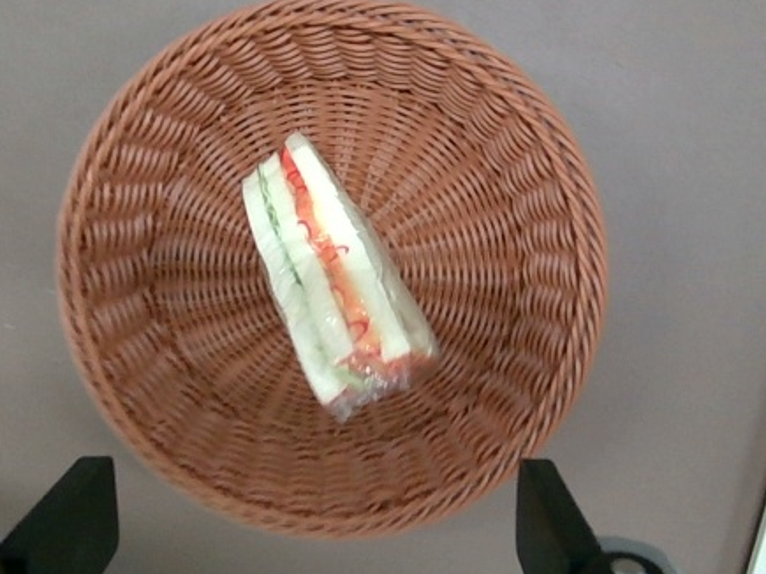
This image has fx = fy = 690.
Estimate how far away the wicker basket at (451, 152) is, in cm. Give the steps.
Actual size: about 29.0 cm
Edge pixels: (58, 266), (604, 266)
Apparent size = 604 - 58 = 546 px
Depth = focal length * actual size / apparent size = 690 * 29.0 / 546 = 36.6 cm
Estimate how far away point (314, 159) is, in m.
0.356
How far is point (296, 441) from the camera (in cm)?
41.8
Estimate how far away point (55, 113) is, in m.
0.408
